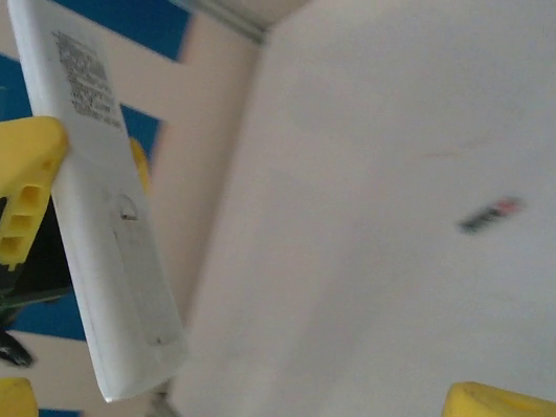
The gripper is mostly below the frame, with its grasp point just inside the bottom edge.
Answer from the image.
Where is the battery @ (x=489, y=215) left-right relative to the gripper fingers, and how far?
8 in right
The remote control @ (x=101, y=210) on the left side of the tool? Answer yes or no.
yes
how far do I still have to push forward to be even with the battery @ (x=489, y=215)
approx. 9 in
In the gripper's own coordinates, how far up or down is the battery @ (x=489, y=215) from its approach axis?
2 in down
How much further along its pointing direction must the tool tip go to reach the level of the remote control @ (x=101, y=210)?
approx. 3 in
